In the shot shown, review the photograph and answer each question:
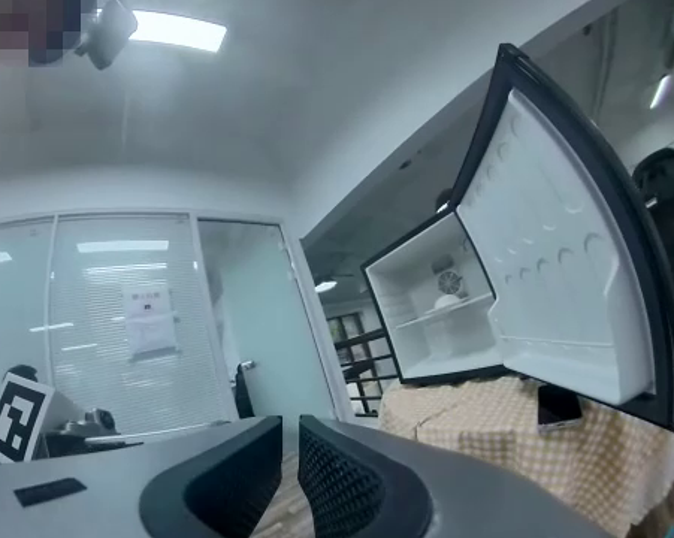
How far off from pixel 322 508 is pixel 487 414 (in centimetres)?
49.0

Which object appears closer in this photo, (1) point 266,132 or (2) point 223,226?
(2) point 223,226

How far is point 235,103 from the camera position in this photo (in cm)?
207.7

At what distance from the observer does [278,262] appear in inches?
87.88

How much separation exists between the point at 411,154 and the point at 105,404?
275.6 cm

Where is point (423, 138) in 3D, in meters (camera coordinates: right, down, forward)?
(0.669, -0.985, 1.644)

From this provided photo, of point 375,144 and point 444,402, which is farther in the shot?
point 375,144

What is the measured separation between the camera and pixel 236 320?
1694 millimetres

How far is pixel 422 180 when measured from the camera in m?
3.42

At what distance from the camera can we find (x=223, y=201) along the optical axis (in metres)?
2.00

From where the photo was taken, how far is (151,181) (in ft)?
5.23

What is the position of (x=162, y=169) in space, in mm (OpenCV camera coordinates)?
(-1584, -1025, 1717)

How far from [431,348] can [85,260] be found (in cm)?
212.9

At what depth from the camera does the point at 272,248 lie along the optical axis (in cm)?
226.1

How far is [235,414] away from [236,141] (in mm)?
2964

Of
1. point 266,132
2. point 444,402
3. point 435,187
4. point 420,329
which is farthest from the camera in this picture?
point 435,187

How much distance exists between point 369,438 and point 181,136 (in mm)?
3033

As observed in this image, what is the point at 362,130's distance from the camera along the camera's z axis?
6.348 feet

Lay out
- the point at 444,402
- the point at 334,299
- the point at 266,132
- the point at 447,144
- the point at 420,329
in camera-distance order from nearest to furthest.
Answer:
the point at 444,402 < the point at 420,329 < the point at 266,132 < the point at 447,144 < the point at 334,299

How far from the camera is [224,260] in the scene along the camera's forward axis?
1849 millimetres

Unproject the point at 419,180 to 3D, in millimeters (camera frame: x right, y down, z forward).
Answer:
(1259, -1353, 3438)

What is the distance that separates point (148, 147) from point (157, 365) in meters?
2.14

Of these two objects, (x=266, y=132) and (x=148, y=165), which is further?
(x=266, y=132)
